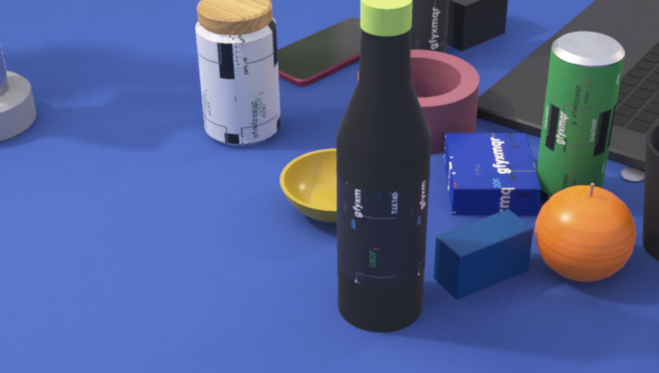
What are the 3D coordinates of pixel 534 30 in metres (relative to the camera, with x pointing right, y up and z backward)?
(0.218, 0.166, -1.083)

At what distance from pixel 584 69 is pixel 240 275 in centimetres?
29.2

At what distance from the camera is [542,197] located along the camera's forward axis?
0.814m

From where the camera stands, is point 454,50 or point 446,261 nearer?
point 446,261

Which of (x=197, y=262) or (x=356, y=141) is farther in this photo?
(x=197, y=262)

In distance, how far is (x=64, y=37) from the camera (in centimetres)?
108.2

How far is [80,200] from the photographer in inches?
32.61

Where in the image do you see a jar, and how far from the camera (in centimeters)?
(238, 70), 84.7 centimeters

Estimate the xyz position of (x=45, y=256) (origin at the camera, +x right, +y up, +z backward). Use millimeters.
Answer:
(-214, -52, -767)

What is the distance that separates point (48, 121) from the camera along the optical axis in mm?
935

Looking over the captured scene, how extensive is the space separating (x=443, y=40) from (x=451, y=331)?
391 millimetres

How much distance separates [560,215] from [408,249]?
0.122m

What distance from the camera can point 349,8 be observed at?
44.68 inches

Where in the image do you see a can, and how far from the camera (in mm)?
(579, 111), 755 mm

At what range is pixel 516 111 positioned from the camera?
0.916 meters

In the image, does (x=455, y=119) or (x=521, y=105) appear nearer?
(x=455, y=119)

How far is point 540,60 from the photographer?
3.278 ft

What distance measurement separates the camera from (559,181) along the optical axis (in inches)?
31.21

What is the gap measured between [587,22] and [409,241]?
0.513 meters
